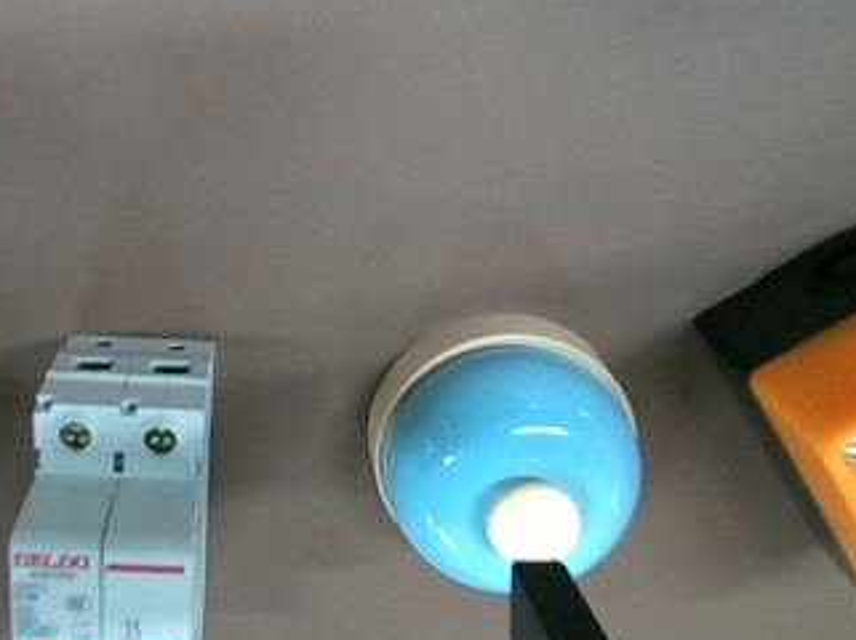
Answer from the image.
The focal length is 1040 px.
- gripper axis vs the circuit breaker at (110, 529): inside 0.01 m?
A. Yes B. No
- B. No
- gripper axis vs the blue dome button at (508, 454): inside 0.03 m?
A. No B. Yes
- A. No
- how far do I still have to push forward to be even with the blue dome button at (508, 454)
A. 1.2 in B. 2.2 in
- B. 2.2 in
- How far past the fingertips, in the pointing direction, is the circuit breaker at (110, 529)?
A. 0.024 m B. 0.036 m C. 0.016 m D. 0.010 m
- B. 0.036 m
